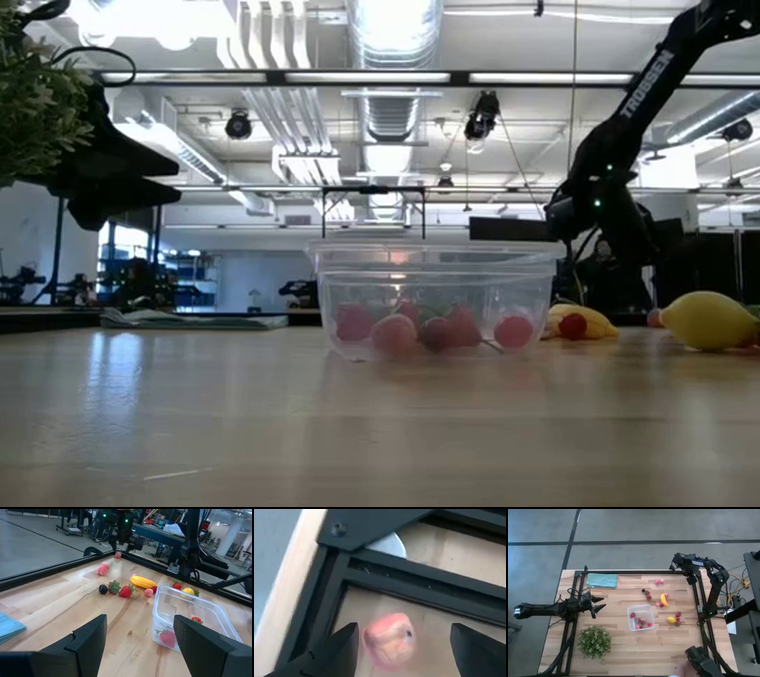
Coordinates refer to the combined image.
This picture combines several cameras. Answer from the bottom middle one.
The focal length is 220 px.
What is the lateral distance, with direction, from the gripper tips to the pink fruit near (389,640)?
Left: 0.4 in.
